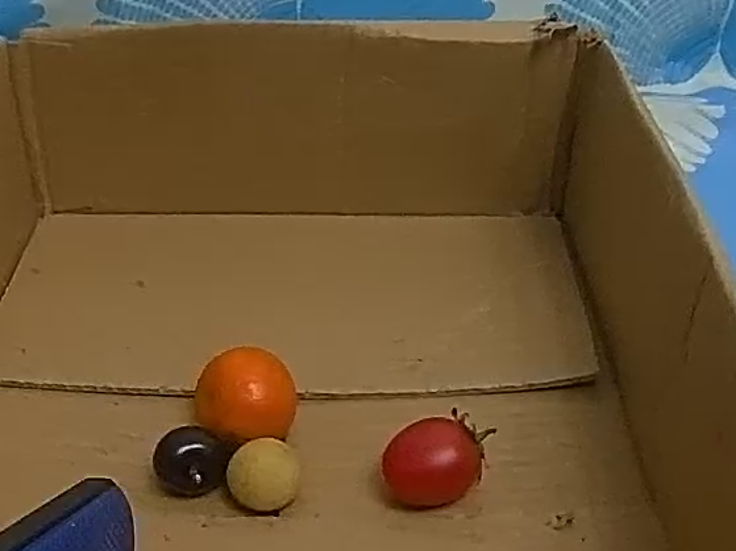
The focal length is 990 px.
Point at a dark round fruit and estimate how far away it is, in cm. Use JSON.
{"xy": [188, 462], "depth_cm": 33.5}
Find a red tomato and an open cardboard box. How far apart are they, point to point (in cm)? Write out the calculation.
Red tomato: pixel (432, 462), depth: about 33.3 cm
Open cardboard box: pixel (649, 222), depth: about 35.5 cm
Offset across the image: about 11.4 cm
Depth offset = 35.5 - 33.3 = 2.2 cm
Distance = sqrt(offset across the image^2 + depth offset^2) = sqrt(11.4^2 + 2.2^2) = 11.6 cm
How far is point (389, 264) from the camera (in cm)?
45.8
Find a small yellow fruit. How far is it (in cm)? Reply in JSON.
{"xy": [263, 475], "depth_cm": 33.1}
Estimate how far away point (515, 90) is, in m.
0.457
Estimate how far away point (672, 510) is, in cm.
31.9
